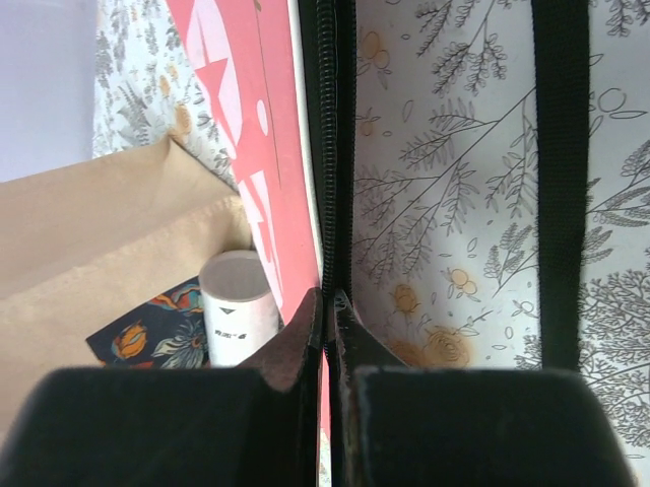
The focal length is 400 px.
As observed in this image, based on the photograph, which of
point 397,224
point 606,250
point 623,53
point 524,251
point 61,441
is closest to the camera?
point 61,441

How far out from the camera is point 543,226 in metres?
0.174

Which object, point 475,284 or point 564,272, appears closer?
point 564,272

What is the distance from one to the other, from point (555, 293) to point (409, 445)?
0.180 metres

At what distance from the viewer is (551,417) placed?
3.1 cm

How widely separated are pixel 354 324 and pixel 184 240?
25.0cm

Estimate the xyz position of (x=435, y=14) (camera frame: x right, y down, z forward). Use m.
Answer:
(0.047, -0.103, 0.174)

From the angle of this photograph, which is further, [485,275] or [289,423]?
[485,275]

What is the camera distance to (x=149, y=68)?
0.386 meters

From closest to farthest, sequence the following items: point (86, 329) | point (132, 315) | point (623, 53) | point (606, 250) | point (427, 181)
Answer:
1. point (623, 53)
2. point (606, 250)
3. point (427, 181)
4. point (86, 329)
5. point (132, 315)

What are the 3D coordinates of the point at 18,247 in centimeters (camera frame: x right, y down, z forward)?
(-23.6, -0.1, 30.0)

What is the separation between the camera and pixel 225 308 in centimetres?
30.7

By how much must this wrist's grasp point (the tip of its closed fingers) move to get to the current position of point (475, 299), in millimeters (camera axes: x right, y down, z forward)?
(81, 9, 64)

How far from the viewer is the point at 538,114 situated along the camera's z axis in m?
0.159

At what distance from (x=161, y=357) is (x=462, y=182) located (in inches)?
10.87

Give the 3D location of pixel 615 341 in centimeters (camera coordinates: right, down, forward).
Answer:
(12.4, 4.0, 16.9)

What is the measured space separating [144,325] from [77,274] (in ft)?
0.227

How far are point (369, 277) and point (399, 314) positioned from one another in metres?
0.031

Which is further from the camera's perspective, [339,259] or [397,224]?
[397,224]

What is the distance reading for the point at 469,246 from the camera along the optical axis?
20.4cm

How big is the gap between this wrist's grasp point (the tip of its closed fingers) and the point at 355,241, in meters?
0.120

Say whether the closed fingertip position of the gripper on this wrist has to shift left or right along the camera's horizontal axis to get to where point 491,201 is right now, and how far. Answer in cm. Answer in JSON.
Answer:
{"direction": "right", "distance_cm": 7.8}

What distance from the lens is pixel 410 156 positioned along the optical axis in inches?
8.28

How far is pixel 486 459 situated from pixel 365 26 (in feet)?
0.704

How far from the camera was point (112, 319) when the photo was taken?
296 millimetres

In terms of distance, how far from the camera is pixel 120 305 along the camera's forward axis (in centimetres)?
29.9

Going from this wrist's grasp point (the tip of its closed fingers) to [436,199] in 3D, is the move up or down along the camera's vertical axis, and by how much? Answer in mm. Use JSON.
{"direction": "up", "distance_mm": 45}
